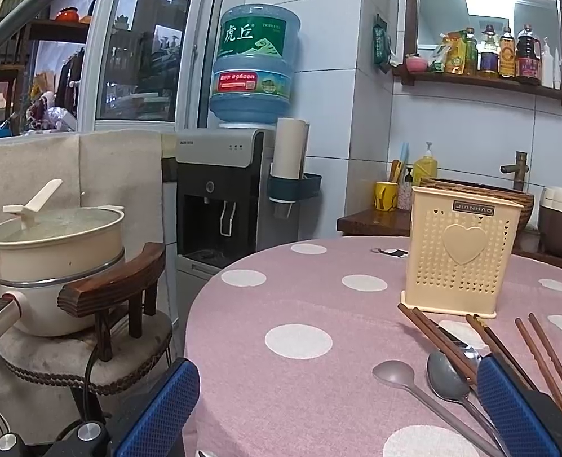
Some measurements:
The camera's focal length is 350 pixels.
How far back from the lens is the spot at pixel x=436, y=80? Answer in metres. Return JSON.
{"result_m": 1.181}

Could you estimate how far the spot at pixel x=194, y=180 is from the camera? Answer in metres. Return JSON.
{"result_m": 1.038}

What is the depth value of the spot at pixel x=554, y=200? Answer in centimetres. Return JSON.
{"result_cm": 67.9}

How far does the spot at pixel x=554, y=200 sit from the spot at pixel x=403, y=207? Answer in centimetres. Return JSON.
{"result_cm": 59.4}

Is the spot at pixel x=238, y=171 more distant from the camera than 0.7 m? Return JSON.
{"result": true}

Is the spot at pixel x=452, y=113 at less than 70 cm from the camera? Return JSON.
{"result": false}

